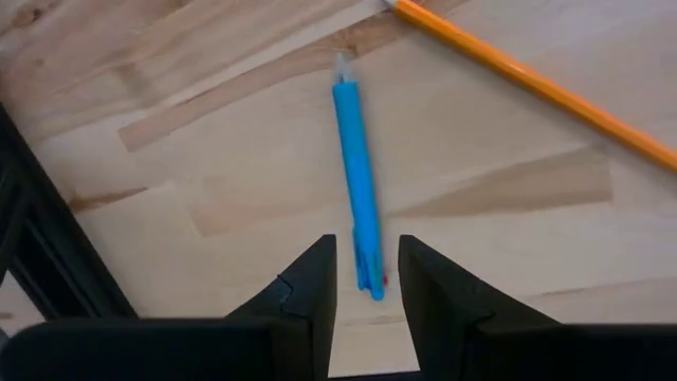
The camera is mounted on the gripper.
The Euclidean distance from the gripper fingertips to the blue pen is 3 in.
